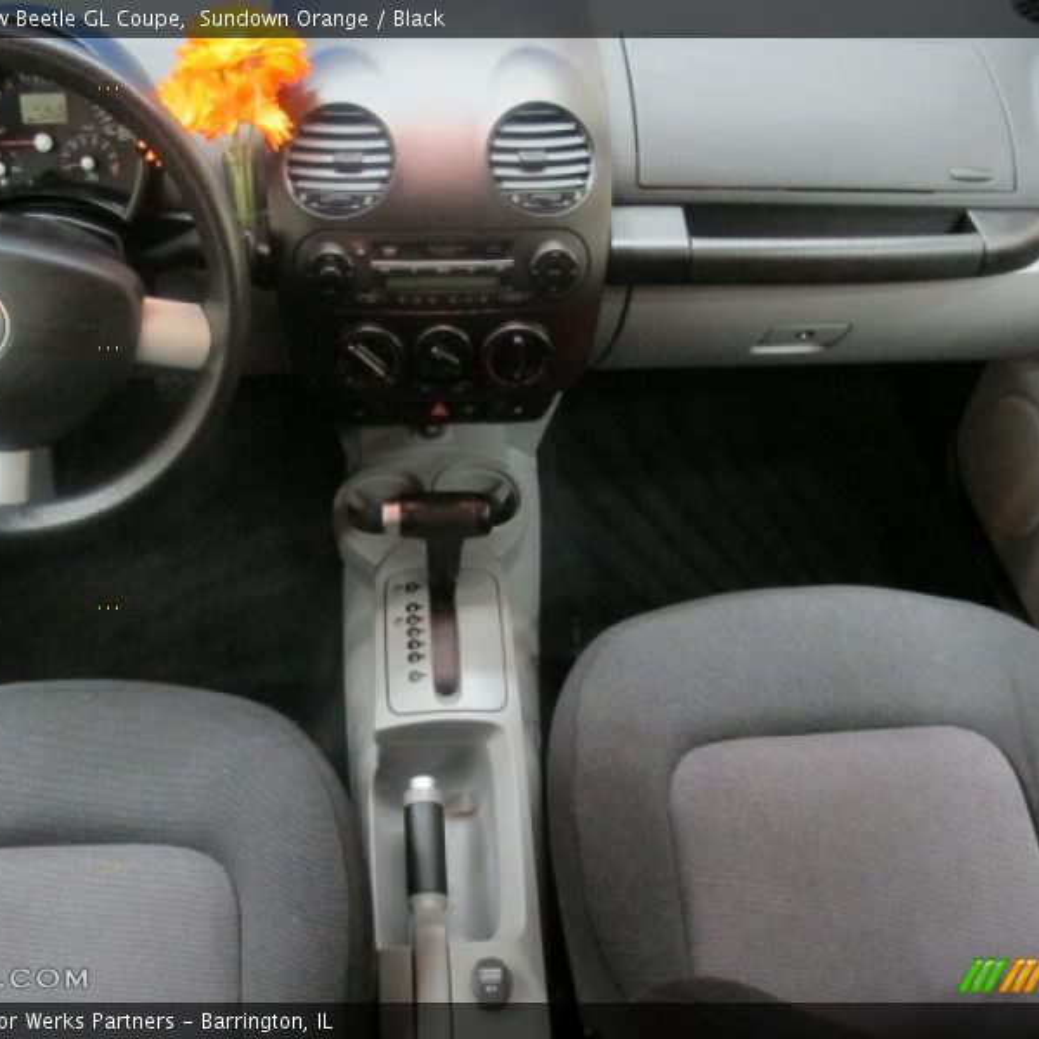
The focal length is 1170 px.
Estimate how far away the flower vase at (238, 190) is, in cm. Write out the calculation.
Opposite edges: (247, 124), (250, 240)
Real size ≈ 9.1 cm
Size in pixels = √((250 − 247)² + (240 − 124)²) = 116 px
Depth = focal length × real size / size in pixels = 1170 × 9.1 / 116 = 91.8 cm
